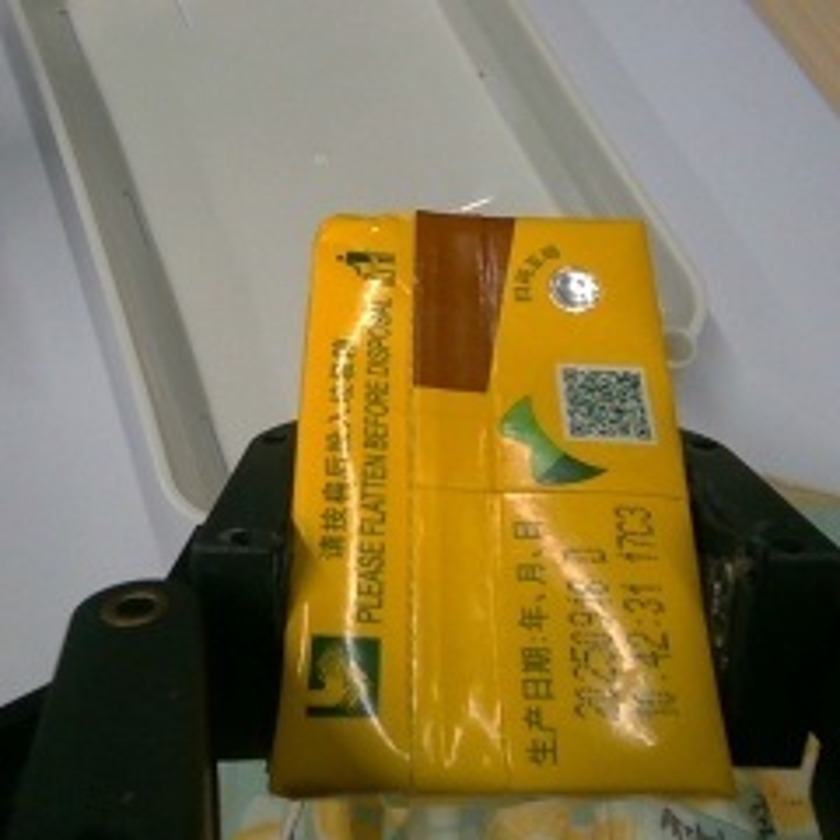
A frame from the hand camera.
(1) In the real world, how wide is the glossy yellow carton in centimeters?
Solution: Close to 4.1 cm.
(2) Tell me the actual length of the glossy yellow carton. [centimeters]
Solution: Maybe 6.4 cm.
(3) What's the camera depth reading for the tray in centimeters?
Solution: 35.0 cm, roughly.
